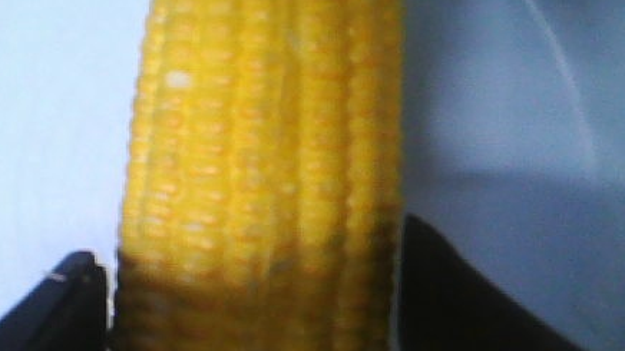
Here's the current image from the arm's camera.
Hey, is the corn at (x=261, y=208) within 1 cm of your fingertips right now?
no
